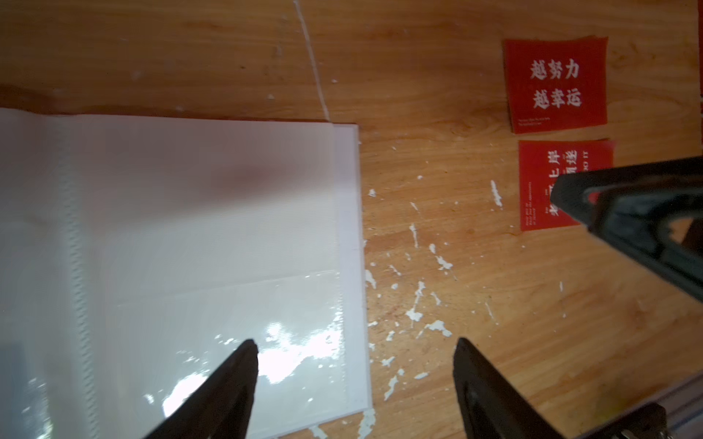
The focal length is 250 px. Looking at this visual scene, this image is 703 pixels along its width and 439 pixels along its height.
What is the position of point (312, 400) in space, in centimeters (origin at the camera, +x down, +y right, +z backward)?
(15.2, -3.5, -21.5)

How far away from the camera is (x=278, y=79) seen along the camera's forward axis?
0.202 m

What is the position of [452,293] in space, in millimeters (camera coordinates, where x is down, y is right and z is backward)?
(76, 103, -254)

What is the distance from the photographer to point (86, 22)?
0.168 meters

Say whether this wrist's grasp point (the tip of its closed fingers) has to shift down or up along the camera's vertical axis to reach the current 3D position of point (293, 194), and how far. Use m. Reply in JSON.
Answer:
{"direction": "up", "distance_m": 0.067}

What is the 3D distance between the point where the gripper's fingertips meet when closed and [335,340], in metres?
0.135

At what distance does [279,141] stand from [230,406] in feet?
0.553

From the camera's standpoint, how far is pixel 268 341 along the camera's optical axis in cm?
20.2

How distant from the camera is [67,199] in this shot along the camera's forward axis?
6.24 inches

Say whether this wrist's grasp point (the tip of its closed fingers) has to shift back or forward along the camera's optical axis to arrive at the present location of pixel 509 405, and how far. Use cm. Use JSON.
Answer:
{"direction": "back", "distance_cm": 3.0}

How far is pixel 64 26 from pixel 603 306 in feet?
1.915

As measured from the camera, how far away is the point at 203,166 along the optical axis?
0.184 meters

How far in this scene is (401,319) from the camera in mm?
238

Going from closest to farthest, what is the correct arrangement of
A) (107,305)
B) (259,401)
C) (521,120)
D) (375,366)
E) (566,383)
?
(107,305) → (259,401) → (375,366) → (521,120) → (566,383)

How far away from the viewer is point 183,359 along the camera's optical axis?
18.4 centimetres

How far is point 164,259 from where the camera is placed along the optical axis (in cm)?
17.7

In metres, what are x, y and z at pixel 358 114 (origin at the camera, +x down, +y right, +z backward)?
(-0.084, 0.005, -0.221)

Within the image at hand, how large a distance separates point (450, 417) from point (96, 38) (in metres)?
0.429

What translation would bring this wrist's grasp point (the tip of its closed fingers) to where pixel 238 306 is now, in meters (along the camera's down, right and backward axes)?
(0.017, -0.090, -0.098)

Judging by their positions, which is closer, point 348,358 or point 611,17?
point 348,358

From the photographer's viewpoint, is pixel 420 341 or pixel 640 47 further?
pixel 640 47

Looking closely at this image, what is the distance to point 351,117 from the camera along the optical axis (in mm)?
220

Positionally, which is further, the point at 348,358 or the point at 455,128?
the point at 455,128

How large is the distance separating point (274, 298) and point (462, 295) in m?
0.188

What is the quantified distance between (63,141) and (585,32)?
0.510m

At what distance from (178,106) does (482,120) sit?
0.277 meters

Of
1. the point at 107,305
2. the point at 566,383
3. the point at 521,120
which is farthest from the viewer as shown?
the point at 566,383
